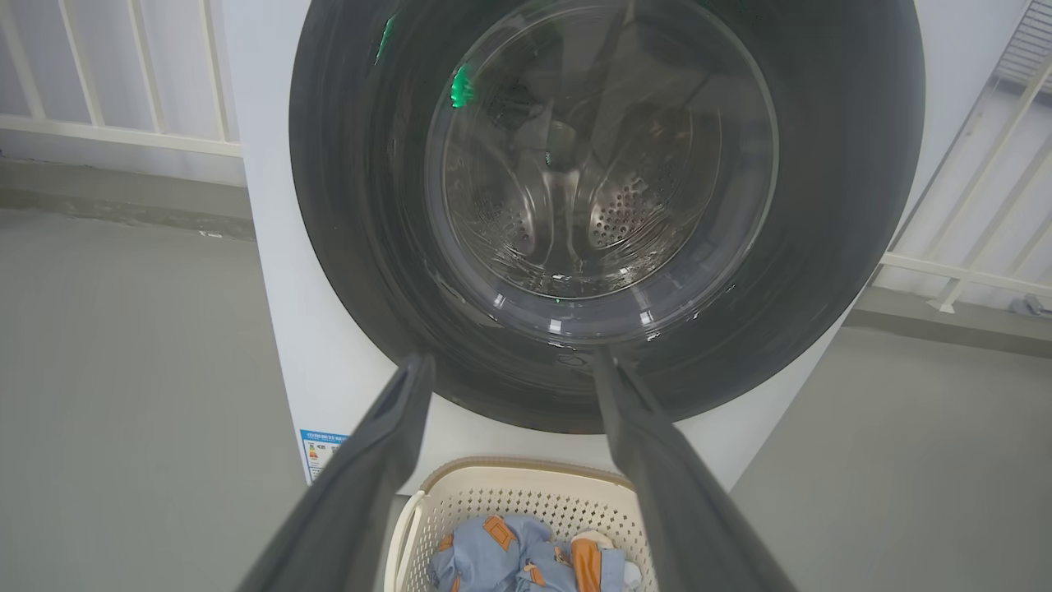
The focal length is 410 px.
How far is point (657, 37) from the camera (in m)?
0.288
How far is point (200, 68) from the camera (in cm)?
97.1
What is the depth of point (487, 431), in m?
0.473
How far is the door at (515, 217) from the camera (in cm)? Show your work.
Actual size ≈ 45.4 cm
Opposite edges: (302, 217), (899, 217)
Size in pixels = 899 − 302 = 597 px
Distance = focal length × actual size / size in pixels = 410 × 45.4 / 597 = 31.2 cm
